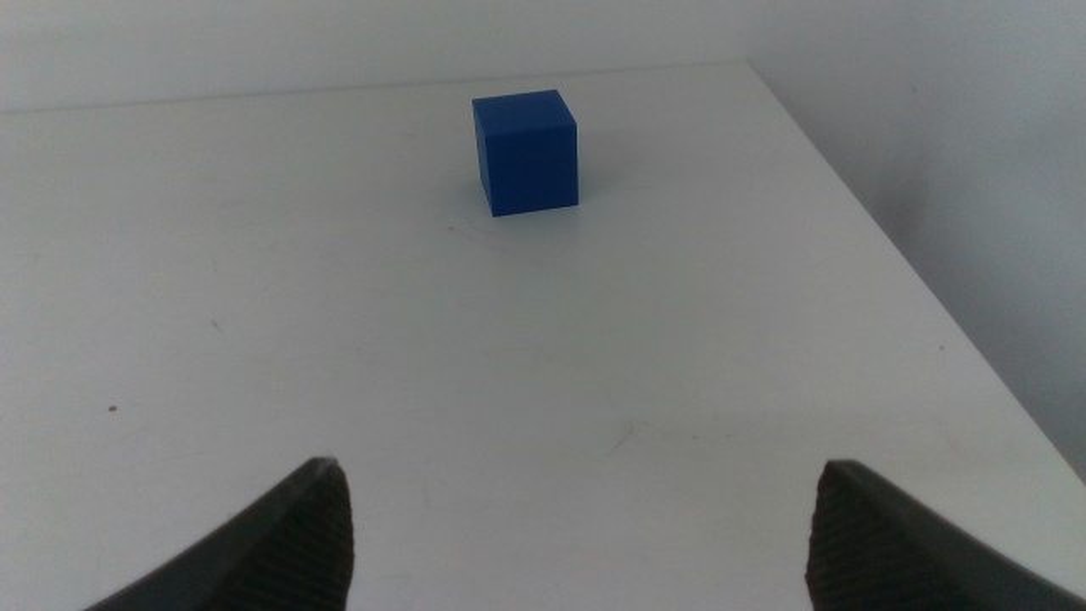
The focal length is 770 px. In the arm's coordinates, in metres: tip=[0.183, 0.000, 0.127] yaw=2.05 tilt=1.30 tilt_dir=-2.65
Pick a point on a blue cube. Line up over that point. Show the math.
Blue cube: pixel (528, 151)
Going straight down, the gripper lands: below the image
Error right in the image ≈ -0.019 m
Error up in the image ≈ 0.317 m
Image right, in the arm's axes = (cos(yaw), sin(yaw)) = (cos(2.05), sin(2.05)) = (-0.461, 0.887)
Image up, in the arm's axes = (-sin(yaw), cos(yaw)) = (-0.887, -0.461)
Move = error right × image right + error up × image up = -0.019 × (-0.461, 0.887) + 0.317 × (-0.887, -0.461) = (-0.272, -0.163) m
Target = tip + move = (0.183, 0.000) + (-0.272, -0.163) = (-0.089, -0.163) m
Length of the move = √((-0.272)² + (-0.163)²) = 0.317 m
Lined up before the move (within 0.02 m)? 0.317 ≥ 0.02, so no
